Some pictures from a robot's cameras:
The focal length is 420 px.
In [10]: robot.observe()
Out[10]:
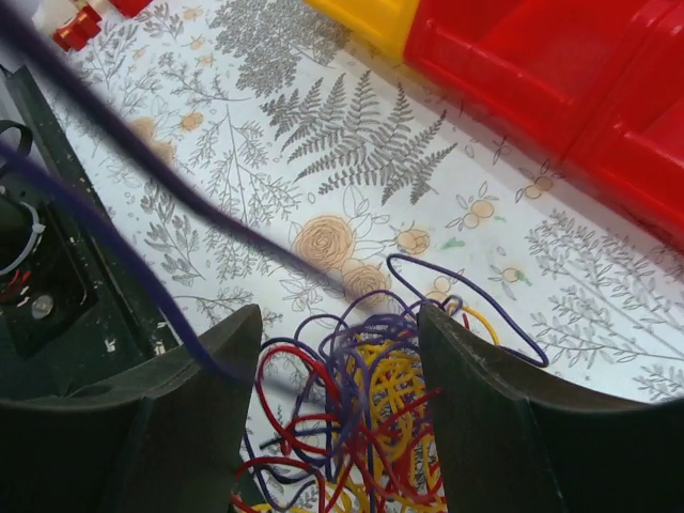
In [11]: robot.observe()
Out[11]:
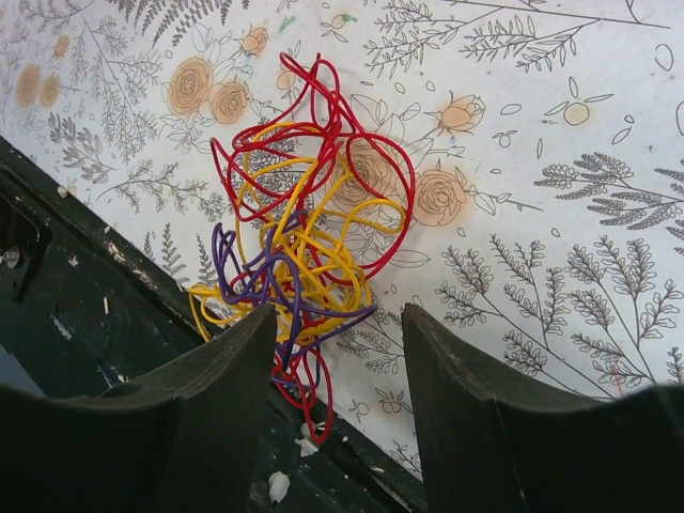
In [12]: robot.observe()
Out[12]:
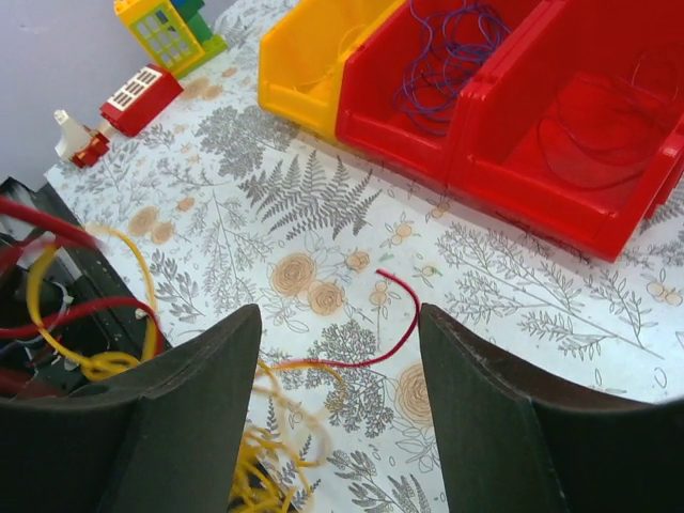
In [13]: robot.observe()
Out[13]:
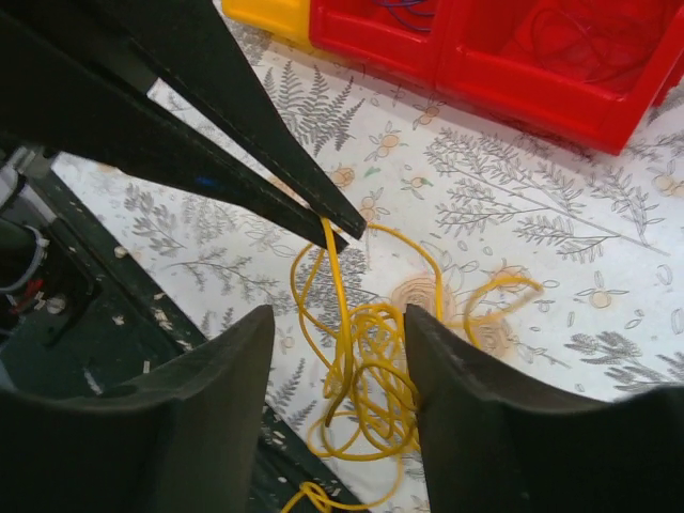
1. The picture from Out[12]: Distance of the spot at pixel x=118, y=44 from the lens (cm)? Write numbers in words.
sixty-one centimetres
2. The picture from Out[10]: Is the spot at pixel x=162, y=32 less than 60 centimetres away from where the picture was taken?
yes
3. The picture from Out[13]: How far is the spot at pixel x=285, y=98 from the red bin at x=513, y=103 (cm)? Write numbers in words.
twenty centimetres
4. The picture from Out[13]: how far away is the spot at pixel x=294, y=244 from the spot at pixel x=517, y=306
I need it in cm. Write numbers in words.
sixteen centimetres
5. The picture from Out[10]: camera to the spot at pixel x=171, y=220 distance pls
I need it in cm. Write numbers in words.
thirty-one centimetres
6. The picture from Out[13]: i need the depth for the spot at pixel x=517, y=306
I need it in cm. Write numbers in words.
twenty-four centimetres
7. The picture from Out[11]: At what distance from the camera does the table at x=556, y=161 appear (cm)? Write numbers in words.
seventeen centimetres
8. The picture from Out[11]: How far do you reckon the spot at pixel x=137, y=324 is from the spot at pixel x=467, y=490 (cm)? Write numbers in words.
twenty-seven centimetres
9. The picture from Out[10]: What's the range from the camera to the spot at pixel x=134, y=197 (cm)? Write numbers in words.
thirty-four centimetres
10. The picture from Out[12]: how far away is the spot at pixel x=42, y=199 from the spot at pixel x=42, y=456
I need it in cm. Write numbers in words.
sixty-eight centimetres
